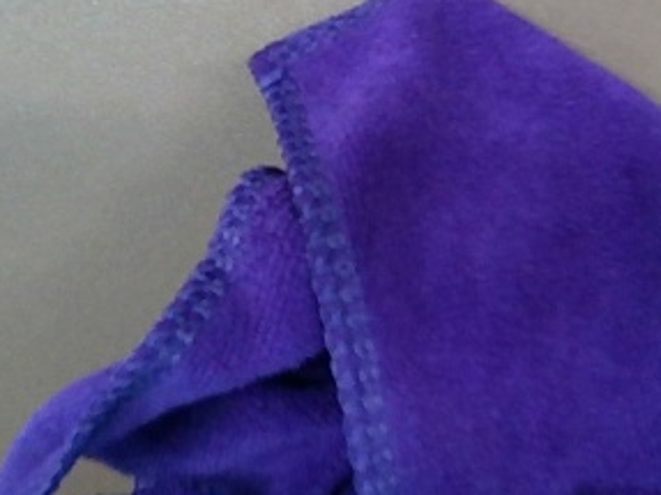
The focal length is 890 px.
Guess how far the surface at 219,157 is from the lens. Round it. 19 cm
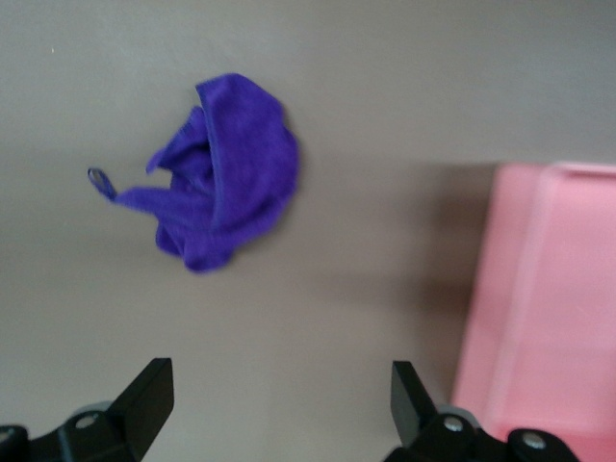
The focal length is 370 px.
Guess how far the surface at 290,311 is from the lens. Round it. 41 cm
